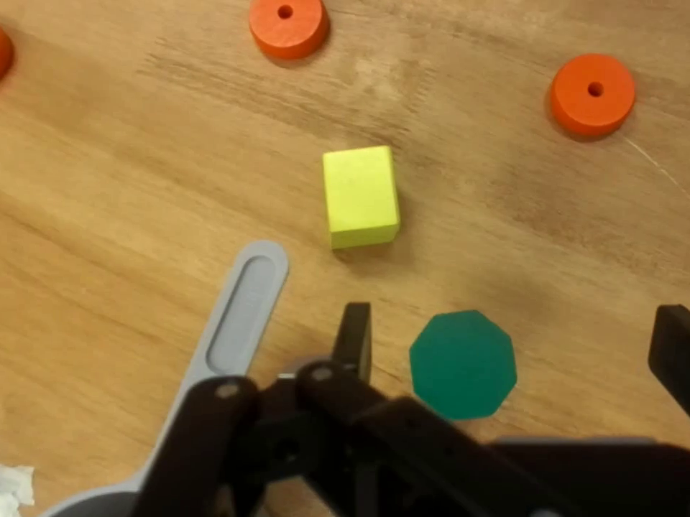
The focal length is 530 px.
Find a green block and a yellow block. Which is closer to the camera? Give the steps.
Green block: at (462, 354), depth: about 18.7 cm
Yellow block: at (360, 185), depth: about 21.1 cm
Compare the depths: 18.7 < 21.1
Closer to the camera: green block
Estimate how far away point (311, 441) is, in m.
0.12
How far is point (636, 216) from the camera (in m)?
0.23
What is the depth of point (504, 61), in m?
0.25
